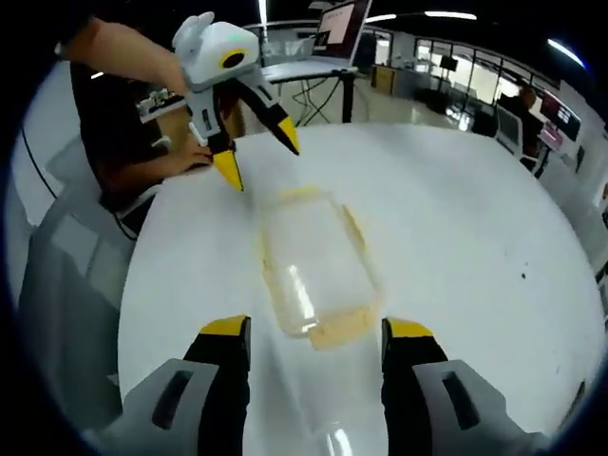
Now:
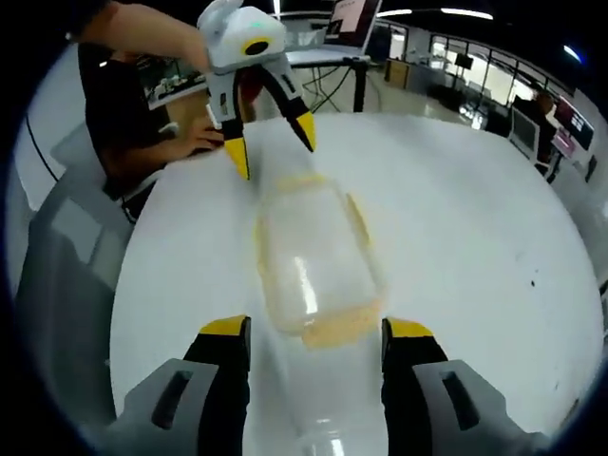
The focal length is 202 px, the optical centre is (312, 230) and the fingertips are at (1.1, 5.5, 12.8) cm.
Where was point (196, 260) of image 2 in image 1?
[198, 270]
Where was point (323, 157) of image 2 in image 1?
[314, 168]
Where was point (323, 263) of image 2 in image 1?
[322, 268]
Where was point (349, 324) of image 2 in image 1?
[351, 324]
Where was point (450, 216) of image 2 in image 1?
[440, 219]
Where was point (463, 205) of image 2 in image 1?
[452, 208]
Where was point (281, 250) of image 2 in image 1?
[281, 257]
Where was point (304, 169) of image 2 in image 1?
[299, 181]
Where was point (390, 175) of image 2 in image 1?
[381, 183]
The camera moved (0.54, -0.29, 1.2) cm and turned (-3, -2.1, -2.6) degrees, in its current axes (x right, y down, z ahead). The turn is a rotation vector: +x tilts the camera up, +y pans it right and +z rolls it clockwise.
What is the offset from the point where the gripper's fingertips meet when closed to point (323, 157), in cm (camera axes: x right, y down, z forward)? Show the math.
Same point in image 1: (314, 168)
Lens distortion: small
With the camera's turn undone = (314, 168) rotated by (3, 2.1, 2.6) degrees = (325, 156)
Parallax in x = 325 − 323 = 2 px, too small to triangulate
Estimated depth ≈ 30.5 cm
Right of the camera ≈ 1.7 cm
Down from the camera ≈ -11.7 cm
From the fingertips = (right, down, depth) − fingertips = (1.7, -11.7, 30.5) − (1.1, 5.5, 12.8) = (0.6, -17.2, 17.7) cm
If I closed now, would that point be between the fingertips? no
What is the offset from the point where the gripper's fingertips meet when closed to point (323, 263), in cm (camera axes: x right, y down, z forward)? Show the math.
Same point in image 1: (322, 268)
Lens distortion: small
With the camera's turn undone = (322, 268) rotated by (3, 2.1, 2.6) degrees = (328, 258)
Parallax in x = 328 − 323 = 5 px, too small to triangulate
Estimated depth ≈ 19.3 cm
Right of the camera = (x − centre x) × depth ÷ focal length = (323 − 312) × 19.3 ÷ 202 = 1.1 cm
Down from the camera = (y − centre y) × depth ÷ focal length = (263 − 230) × 19.3 ÷ 202 = 3.2 cm
From the fingertips = (right, down, depth) − fingertips = (1.1, 3.2, 19.3) − (1.1, 5.5, 12.8) = (0.0, -2.3, 6.5) cm
If I closed now, would that point be between the fingertips? no
